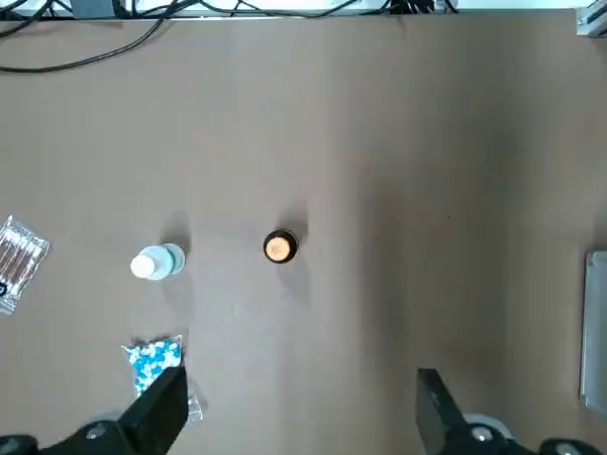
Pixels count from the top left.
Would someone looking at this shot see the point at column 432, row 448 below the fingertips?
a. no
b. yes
b.
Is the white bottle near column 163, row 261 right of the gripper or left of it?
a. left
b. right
a.
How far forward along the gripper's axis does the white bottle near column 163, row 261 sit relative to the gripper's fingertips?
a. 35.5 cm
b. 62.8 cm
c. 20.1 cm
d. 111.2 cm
a.
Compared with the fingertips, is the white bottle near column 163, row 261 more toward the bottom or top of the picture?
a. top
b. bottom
a.
